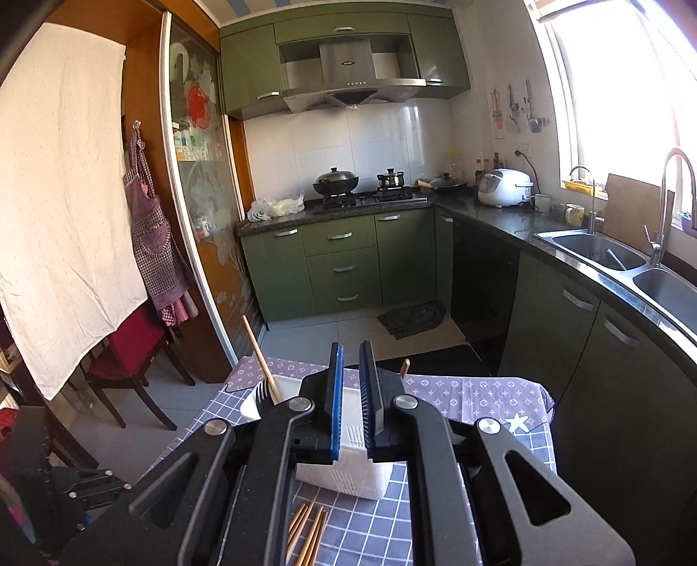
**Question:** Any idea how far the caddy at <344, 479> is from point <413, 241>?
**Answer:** Just about 162.9 cm.

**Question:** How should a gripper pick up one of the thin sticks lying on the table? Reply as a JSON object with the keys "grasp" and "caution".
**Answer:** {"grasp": "close the fingers across the stick's thin width, near its middle", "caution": "avoid catching the neighbouring sticks or pressing into the table"}

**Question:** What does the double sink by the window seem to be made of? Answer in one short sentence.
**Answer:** It seems to be made of shiny metal, probably stainless steel.

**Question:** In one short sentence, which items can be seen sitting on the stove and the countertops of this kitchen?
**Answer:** There are lidded pans, a plastic bag, a white rounded appliance and a cup.

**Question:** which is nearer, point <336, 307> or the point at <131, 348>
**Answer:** That would be the point at <131, 348>.

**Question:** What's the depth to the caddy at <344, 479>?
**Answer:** 22.9 cm from the camera.

